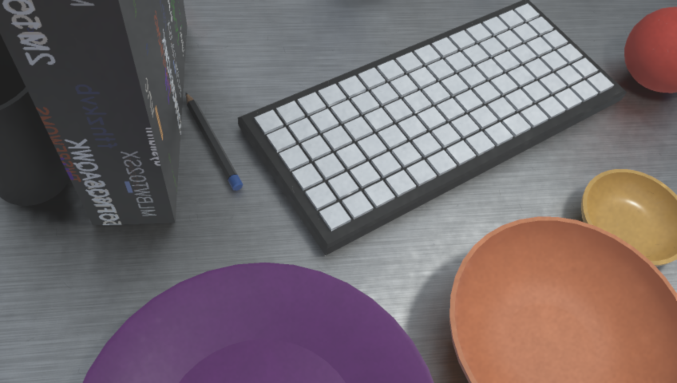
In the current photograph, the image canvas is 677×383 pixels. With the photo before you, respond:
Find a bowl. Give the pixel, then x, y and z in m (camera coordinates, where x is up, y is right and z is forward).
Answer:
(634, 211), at (-0.016, 0.226, 0.485)

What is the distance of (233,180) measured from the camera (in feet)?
1.52

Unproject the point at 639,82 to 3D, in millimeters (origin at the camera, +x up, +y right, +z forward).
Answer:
(94, 260, 548)

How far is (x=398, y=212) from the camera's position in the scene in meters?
0.46

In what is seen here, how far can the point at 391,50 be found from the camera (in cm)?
55.8

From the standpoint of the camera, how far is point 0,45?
1.300ft

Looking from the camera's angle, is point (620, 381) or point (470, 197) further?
point (470, 197)

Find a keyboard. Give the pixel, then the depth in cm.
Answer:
(425, 120), 49.7 cm

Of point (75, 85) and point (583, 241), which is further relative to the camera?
point (583, 241)

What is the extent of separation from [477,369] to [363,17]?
0.33m

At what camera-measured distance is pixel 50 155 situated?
417 millimetres

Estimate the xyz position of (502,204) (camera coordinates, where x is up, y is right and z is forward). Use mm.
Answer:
(-10, 124, 482)

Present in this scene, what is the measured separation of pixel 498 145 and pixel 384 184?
0.10 m

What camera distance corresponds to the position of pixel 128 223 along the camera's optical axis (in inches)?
17.41

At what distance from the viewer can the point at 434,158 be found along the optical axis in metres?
0.48

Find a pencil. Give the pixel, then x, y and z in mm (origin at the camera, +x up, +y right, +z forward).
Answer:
(214, 144), at (36, -93, 478)

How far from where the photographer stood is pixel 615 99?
53.8 centimetres

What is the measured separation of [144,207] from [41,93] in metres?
0.12

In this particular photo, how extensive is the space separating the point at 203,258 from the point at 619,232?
1.001 ft

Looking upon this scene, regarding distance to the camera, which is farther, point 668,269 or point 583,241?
point 668,269
